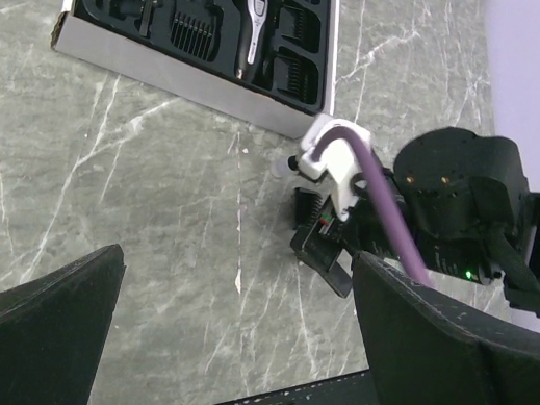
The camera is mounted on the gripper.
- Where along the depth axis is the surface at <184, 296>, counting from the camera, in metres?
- about 0.379 metres
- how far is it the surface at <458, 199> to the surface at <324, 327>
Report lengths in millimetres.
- about 274 millimetres
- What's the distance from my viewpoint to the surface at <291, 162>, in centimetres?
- about 43.3 centimetres
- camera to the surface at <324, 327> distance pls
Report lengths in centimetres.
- about 47.8 centimetres
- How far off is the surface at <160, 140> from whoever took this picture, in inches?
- about 15.1 inches
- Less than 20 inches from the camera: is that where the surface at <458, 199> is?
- yes
